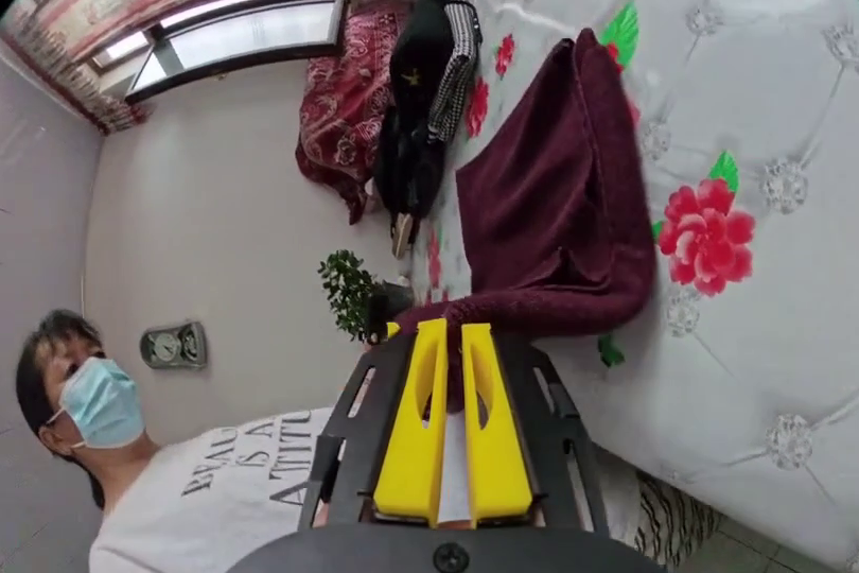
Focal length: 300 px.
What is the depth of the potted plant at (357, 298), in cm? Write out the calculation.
Physical size ≈ 30.0 cm
Edge pixels: (338, 328), (372, 276)
Apparent size = √((372 − 338)² + (328 − 276)²) = 62 px
Distance = focal length × physical size ÷ apparent size = 300 × 30.0 ÷ 62 = 145.2 cm
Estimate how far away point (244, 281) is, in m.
1.644
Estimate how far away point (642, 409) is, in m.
0.225
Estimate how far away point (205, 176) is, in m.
1.478
